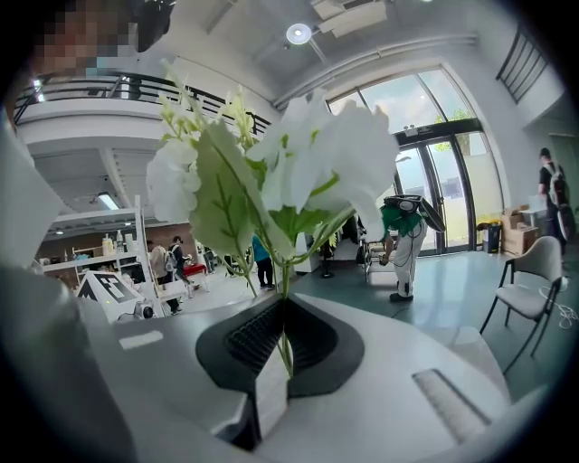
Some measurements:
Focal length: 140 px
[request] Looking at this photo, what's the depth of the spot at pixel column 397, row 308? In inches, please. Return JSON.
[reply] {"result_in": 46.3}
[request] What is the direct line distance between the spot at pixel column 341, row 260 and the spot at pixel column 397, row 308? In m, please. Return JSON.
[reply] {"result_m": 1.886}
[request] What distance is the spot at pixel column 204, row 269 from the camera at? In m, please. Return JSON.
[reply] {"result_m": 3.293}
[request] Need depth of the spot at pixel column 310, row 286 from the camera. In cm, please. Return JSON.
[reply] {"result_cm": 234.9}
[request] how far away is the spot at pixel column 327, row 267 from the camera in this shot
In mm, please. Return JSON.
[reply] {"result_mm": 2679}
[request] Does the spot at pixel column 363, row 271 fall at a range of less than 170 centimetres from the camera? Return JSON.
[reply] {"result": false}
